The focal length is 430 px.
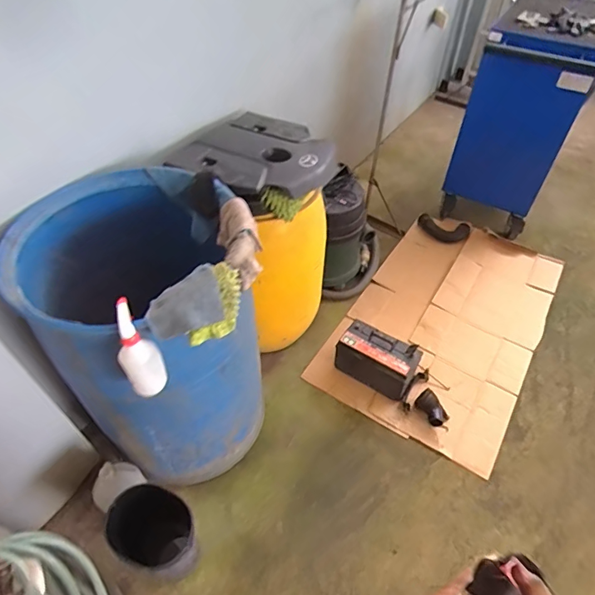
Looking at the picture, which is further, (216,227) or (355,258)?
(355,258)

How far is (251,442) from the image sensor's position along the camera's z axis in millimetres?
1594

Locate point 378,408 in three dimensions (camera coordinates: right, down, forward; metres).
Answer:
(0.317, 0.437, 1.706)

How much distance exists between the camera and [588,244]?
236.3cm

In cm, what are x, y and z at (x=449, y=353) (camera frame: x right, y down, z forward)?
(65.9, 24.3, 189.2)

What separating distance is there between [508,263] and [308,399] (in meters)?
1.319

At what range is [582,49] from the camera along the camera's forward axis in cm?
188.0

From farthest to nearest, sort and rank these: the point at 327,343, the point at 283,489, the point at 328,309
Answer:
the point at 328,309 > the point at 327,343 > the point at 283,489

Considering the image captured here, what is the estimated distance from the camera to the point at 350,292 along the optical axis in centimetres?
213.7

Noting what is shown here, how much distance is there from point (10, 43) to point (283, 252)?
3.328 feet

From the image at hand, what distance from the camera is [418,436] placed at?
1646 millimetres

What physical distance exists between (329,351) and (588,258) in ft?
5.029

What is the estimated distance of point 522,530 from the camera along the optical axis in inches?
55.93

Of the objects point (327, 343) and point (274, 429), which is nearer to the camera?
point (274, 429)

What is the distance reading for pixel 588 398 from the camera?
1.762 m

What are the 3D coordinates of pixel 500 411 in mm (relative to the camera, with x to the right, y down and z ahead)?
(795, 446, 1705)

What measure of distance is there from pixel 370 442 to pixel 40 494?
3.685 ft

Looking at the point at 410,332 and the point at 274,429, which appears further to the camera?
the point at 410,332

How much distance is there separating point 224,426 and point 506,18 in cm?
216.3

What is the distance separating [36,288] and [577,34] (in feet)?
7.531

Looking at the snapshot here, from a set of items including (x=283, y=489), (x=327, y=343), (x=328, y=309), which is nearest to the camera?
(x=283, y=489)

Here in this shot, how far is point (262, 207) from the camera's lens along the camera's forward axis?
51.06 inches

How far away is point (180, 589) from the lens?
4.314ft
